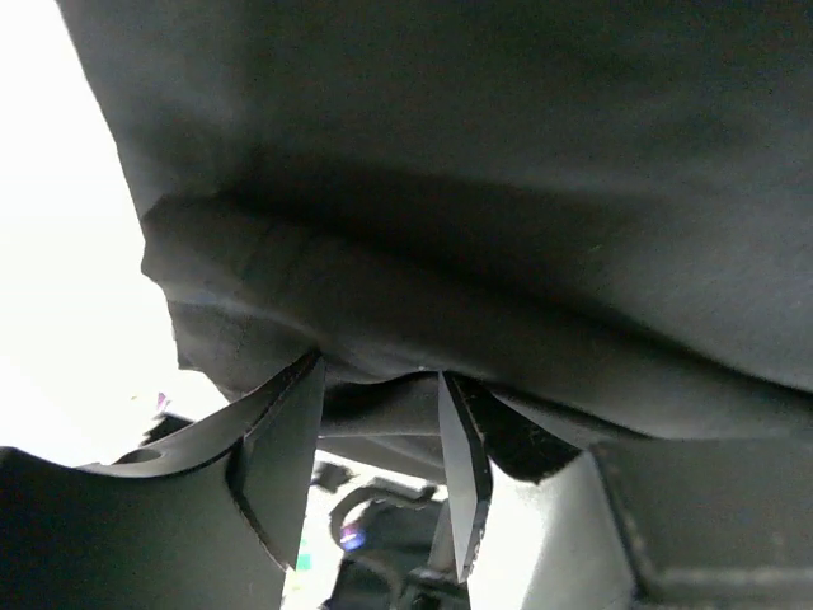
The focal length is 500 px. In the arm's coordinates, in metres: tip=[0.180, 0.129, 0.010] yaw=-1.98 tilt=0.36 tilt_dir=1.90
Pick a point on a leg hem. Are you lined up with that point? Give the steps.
Leg hem: pixel (318, 318)
Where the gripper would land: (378, 365)
Error right in the image ≈ -0.015 m
Error up in the image ≈ 0.029 m
Image right, in the arm's axes = (cos(yaw), sin(yaw)) = (cos(-1.98), sin(-1.98)) = (-0.398, -0.917)
Image up, in the arm's axes = (-sin(yaw), cos(yaw)) = (0.917, -0.398)
Move = error right · image right + error up · image up = -0.015 · (-0.398, -0.917) + 0.029 · (0.917, -0.398) = (0.033, 0.002) m
Target = tip + move = (0.180, 0.129) + (0.033, 0.002) = (0.213, 0.131) m
Length of the move = √(0.033² + 0.002²) = 0.033 m
Lined up (within 0.02 m)? 0.033 ≥ 0.02, so no
